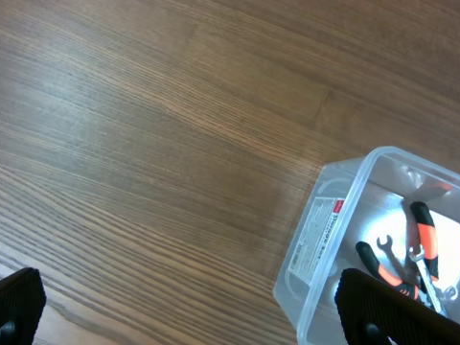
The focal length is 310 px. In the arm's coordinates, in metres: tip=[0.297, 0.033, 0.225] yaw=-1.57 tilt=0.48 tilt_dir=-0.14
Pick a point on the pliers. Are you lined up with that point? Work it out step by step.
Pliers: pixel (427, 233)
Spot straight below the gripper: (176, 209)
Gap right in the picture: about 0.281 m
Gap up in the picture: about -0.026 m
Picture right, in the arm's axes = (cos(yaw), sin(yaw)) = (cos(-1.57), sin(-1.57)) = (0.001, -1.000)
Picture up, in the arm's axes = (-sin(yaw), cos(yaw)) = (1.000, 0.001)
Move = gap right * picture right + gap up * picture up = 0.281 * (0.001, -1.000) + (-0.026) * (1.000, 0.001) = (-0.026, -0.281) m
Goal = tip + move = (0.297, 0.033) + (-0.026, -0.281) = (0.271, -0.248) m
Distance to move = sqrt((-0.026)^2 + (-0.281)^2) = 0.282 m
Lined up (within 0.02 m)? 0.282 >= 0.02, so no
